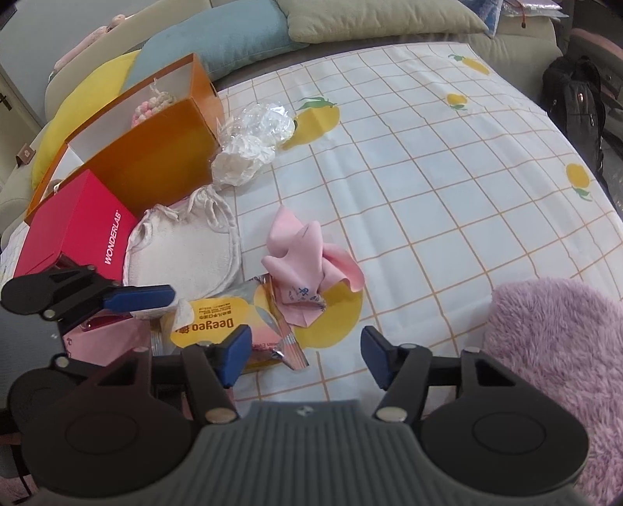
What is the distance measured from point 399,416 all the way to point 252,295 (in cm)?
17.0

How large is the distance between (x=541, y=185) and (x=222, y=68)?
1.912 feet

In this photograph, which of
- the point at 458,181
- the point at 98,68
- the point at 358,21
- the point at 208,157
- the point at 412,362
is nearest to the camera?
the point at 412,362

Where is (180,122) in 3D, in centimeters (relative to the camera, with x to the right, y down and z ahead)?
(-12.8, -14.1, 25.1)

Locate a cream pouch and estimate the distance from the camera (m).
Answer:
(183, 249), 0.282 m

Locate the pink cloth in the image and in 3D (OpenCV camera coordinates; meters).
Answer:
[308, 269], at (0.001, 0.005, 0.209)

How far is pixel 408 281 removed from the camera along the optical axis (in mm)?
219

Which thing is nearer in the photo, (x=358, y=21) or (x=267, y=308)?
(x=267, y=308)

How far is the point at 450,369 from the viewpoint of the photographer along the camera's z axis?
3.12 inches

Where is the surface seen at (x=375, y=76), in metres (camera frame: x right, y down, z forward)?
(0.106, -0.290, 0.379)

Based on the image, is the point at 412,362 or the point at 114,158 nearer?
the point at 412,362

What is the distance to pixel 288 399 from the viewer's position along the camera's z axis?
194 mm

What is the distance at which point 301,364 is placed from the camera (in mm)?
206

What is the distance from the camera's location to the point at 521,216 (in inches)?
8.61

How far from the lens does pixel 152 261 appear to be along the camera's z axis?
27.2cm

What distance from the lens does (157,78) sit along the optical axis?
35.3 centimetres

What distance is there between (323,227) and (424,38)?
1.786ft

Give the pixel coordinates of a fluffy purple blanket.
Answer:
(557, 350)

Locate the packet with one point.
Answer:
(210, 329)

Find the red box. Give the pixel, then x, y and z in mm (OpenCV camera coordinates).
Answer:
(74, 230), at (-203, -28, 194)

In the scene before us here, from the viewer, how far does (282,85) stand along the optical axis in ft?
1.380

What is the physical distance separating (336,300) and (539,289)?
5.88 inches
